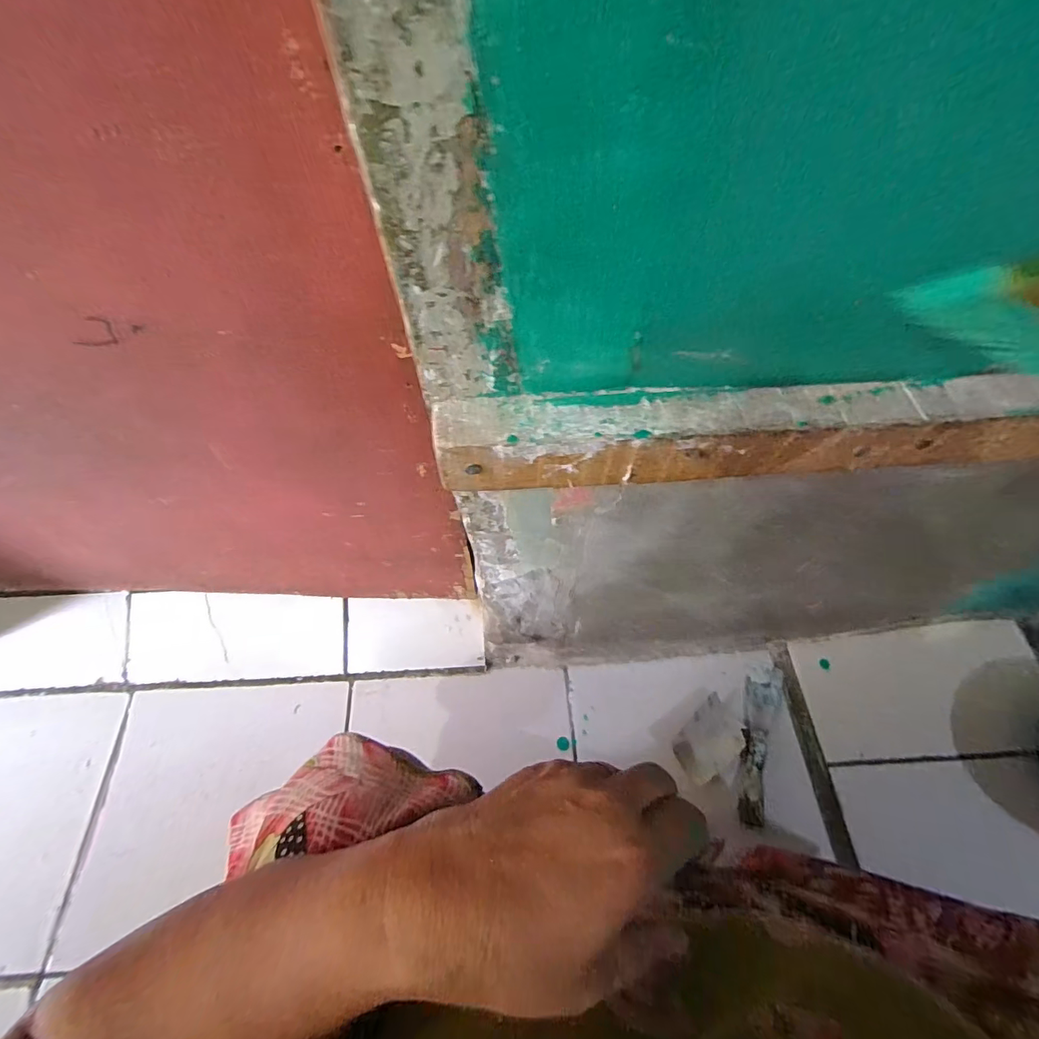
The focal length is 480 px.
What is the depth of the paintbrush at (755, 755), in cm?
63.0
